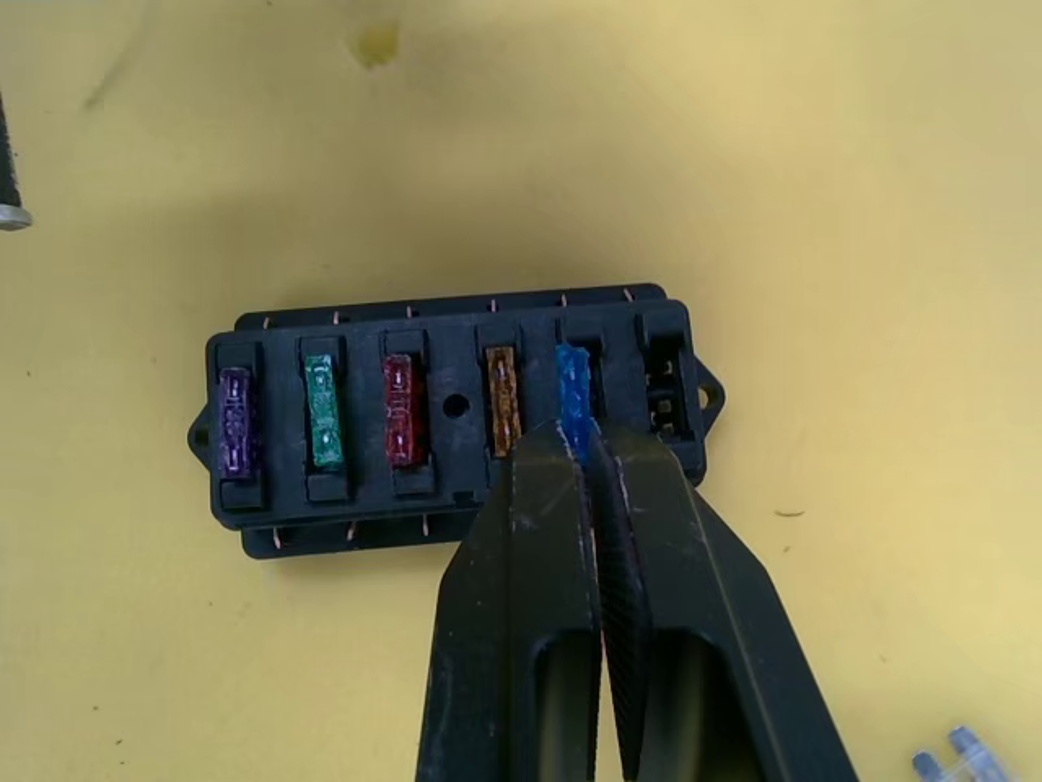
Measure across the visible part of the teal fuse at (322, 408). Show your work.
Physical span: about 2.1 cm
Edges: (317, 356), (329, 468)
Span in pixels = sqrt((329 - 317)^2 + (468 - 356)^2) = 113 px
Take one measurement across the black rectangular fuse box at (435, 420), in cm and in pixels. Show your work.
Physical span: about 11.5 cm
Edges: (189, 441), (723, 396)
Span in pixels = sqrt((723 - 189)^2 + (441 - 396)^2) = 536 px
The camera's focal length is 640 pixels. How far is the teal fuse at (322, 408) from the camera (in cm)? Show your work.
Distance from the camera = focal length * physical span / span in pixels = 640 * 2.1 / 113 = 11.9 cm
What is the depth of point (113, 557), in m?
0.134
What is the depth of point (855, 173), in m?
0.156
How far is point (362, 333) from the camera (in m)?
0.121
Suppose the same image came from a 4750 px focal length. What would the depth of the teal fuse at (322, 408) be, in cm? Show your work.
Distance from the camera = focal length * physical span / span in pixels = 4750 * 2.1 / 113 = 88.3 cm
